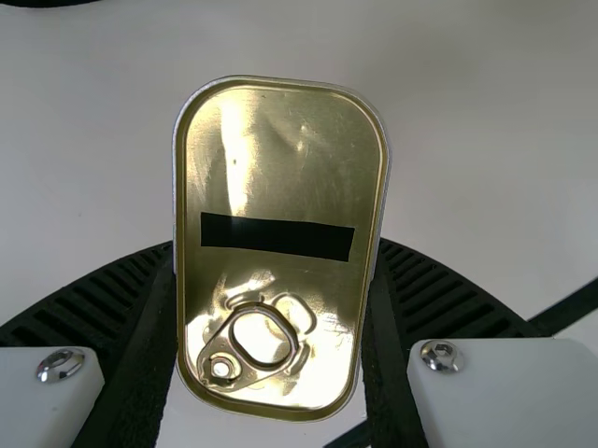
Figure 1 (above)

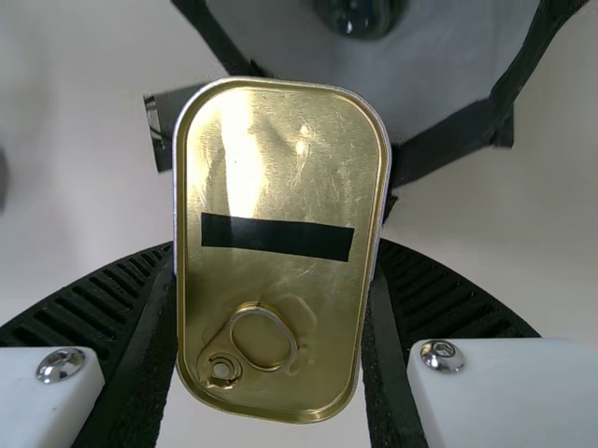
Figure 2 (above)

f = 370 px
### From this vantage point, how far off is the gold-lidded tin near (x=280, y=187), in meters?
0.095 m.

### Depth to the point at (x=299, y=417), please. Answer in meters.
0.105 m.

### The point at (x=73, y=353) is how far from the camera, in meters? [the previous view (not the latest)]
0.064 m.

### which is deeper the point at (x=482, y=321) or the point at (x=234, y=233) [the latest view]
The point at (x=234, y=233).

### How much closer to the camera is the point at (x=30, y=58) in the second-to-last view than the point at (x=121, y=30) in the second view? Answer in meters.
0.084 m.

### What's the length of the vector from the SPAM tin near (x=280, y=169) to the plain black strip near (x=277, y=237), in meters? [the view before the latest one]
0.018 m.

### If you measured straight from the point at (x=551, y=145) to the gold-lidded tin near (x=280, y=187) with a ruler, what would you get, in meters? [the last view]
0.297 m.

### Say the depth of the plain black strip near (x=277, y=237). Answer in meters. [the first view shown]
0.097 m.

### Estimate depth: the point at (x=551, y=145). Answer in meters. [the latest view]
0.296 m.

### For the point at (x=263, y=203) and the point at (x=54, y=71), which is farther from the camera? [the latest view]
The point at (x=54, y=71).

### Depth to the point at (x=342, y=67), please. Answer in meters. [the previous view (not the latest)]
0.232 m.

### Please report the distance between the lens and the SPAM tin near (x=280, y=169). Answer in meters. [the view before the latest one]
0.094 m.

